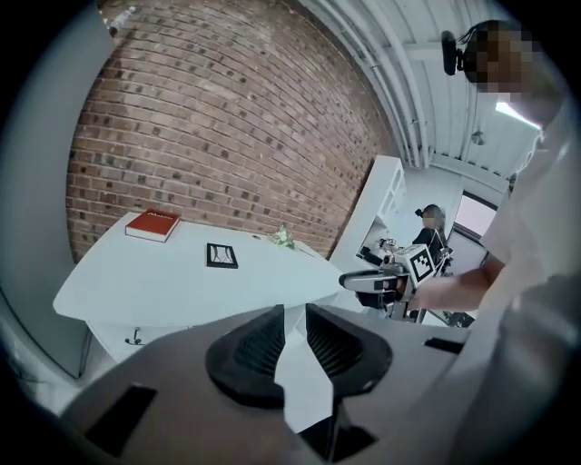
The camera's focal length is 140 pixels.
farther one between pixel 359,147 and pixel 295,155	Pixel 359,147.
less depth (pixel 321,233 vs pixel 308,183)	Pixel 308,183.
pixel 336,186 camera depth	119.6cm.
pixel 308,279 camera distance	63.8cm.
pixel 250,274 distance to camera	49.4cm.
